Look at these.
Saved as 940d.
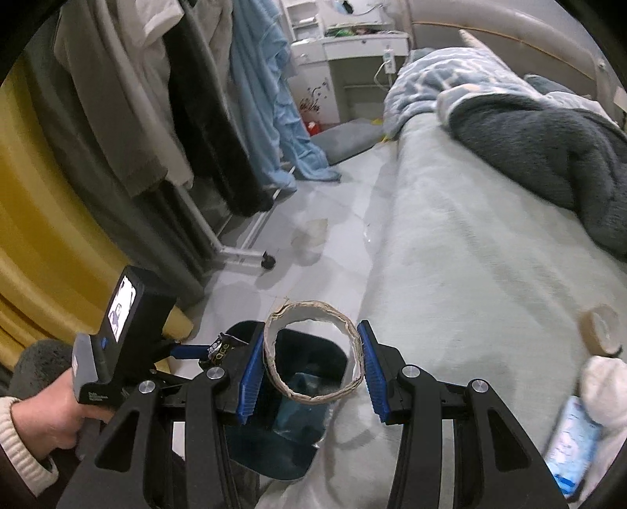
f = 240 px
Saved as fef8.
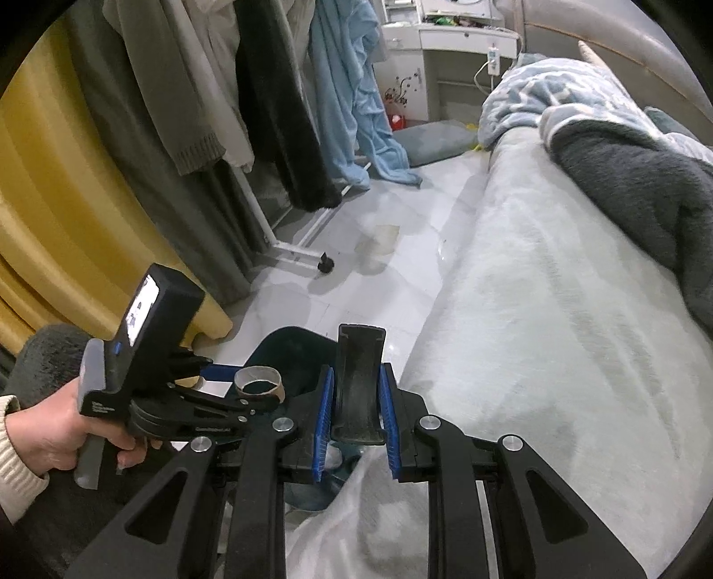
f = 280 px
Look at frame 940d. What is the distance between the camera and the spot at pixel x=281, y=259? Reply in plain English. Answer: The spot at pixel x=281, y=259 is at a depth of 84.5 centimeters.
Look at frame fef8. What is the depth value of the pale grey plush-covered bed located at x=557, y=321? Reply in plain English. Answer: The pale grey plush-covered bed located at x=557, y=321 appears at a camera distance of 16.7 centimeters.
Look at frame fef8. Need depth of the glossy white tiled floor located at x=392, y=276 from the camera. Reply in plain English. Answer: The glossy white tiled floor located at x=392, y=276 is at a depth of 78.6 centimeters.
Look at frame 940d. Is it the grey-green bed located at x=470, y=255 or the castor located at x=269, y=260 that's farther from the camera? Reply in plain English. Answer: Of the grey-green bed located at x=470, y=255 and the castor located at x=269, y=260, the more distant from the viewpoint is the castor.
